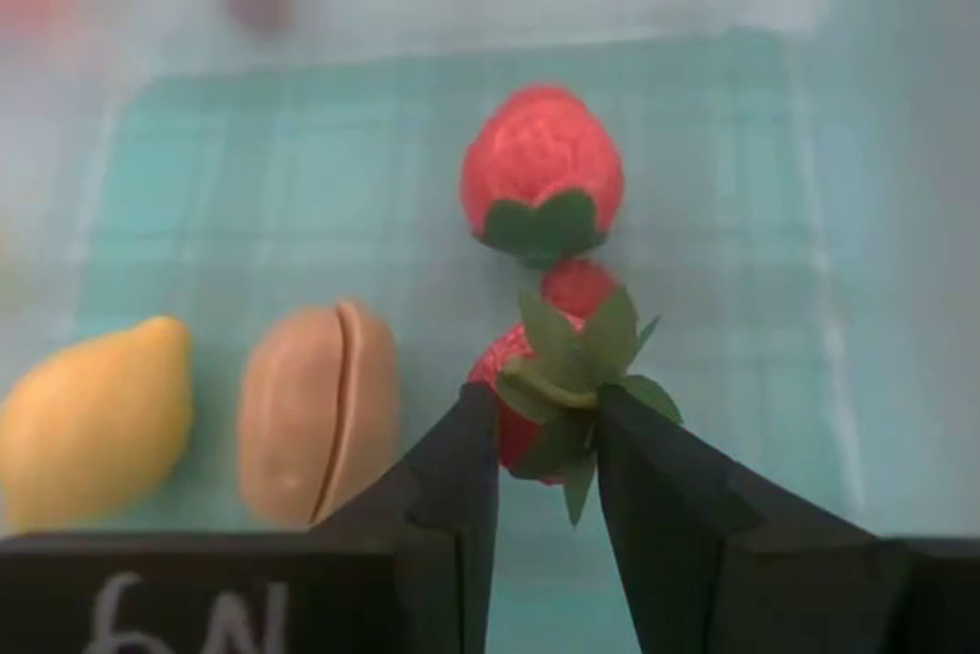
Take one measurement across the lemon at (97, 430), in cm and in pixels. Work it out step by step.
Real size ≈ 4.3 cm
Edges: (69, 348), (124, 508)
Apparent size = √((124 - 69)² + (508 - 348)²) = 169 px
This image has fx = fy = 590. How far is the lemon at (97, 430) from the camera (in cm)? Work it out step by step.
Distance from the camera = focal length × real size / apparent size = 590 × 4.3 / 169 = 15.0 cm
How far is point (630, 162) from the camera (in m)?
0.19
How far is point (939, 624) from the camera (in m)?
0.04
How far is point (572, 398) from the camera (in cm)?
10.2
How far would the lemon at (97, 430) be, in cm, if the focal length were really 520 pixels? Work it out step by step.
Distance from the camera = focal length × real size / apparent size = 520 × 4.3 / 169 = 13.2 cm
